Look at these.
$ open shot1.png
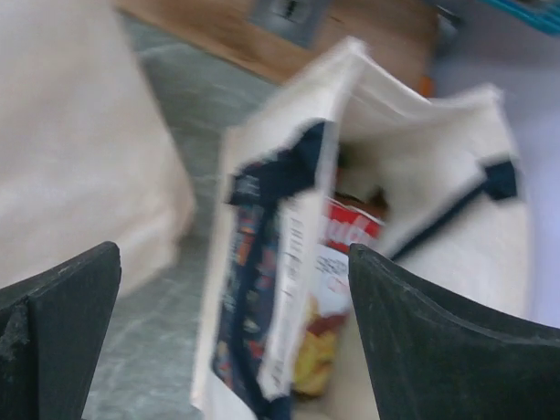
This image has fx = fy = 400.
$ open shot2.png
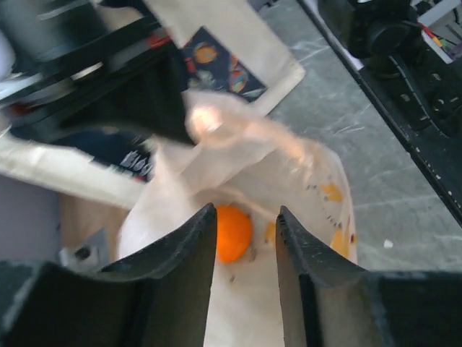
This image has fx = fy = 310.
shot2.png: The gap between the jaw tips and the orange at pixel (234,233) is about 0.287 m.
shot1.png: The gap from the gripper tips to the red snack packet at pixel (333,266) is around 0.263 m.
